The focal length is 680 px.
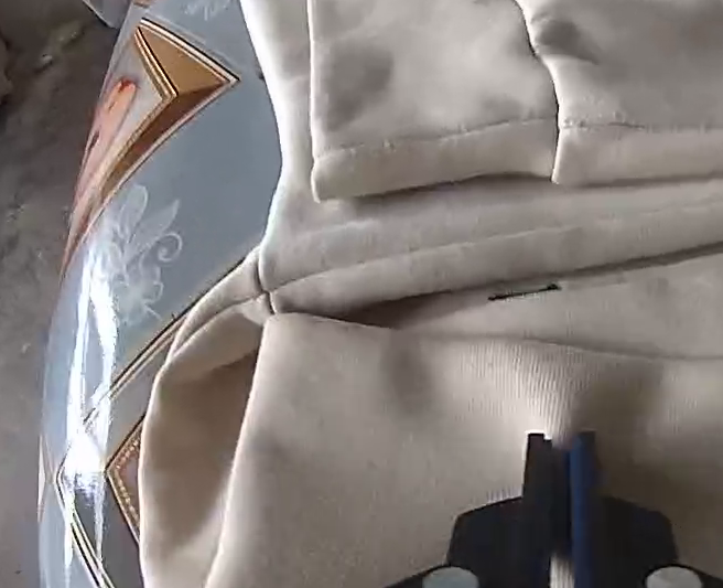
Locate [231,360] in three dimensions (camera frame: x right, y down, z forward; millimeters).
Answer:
(-33, 16, 169)

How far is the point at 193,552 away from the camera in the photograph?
145mm

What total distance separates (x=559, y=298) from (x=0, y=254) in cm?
113.7

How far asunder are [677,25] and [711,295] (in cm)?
9.7

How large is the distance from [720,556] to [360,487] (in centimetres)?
6.9

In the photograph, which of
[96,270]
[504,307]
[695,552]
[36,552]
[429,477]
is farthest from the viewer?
[36,552]

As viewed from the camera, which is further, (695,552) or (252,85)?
(252,85)

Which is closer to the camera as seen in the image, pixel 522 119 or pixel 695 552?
pixel 695 552

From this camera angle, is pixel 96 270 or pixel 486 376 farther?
pixel 96 270

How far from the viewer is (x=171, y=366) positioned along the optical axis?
16.6 cm

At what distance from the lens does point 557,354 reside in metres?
0.133

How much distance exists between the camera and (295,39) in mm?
235

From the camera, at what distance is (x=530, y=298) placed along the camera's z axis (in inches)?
5.96

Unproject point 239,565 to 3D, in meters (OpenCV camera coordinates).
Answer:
(-0.026, 0.050, 0.121)

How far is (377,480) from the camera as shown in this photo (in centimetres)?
13.1

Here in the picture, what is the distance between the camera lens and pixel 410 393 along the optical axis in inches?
5.49

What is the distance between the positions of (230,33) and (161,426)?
0.182 meters

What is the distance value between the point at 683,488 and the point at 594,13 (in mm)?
142

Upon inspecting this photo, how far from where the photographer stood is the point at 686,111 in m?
0.154

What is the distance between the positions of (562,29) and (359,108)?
0.064 meters

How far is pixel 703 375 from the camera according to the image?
0.402 ft

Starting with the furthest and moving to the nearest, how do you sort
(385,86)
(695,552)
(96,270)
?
(96,270)
(385,86)
(695,552)

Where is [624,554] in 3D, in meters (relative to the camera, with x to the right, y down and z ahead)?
(0.033, 0.035, 0.081)
